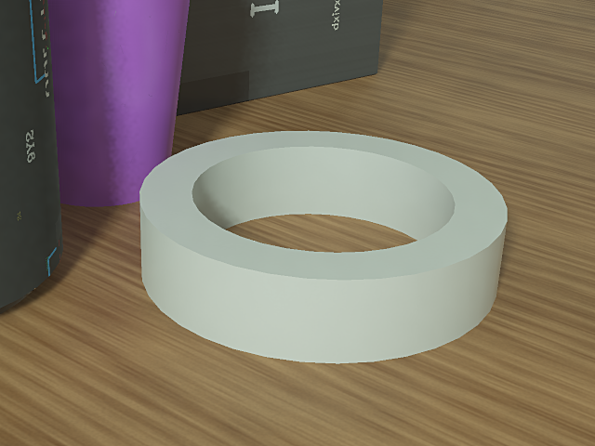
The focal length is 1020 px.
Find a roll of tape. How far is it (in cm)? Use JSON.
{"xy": [321, 286], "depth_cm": 24.8}
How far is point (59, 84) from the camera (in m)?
0.32
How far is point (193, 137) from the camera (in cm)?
40.1
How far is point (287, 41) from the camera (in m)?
0.45
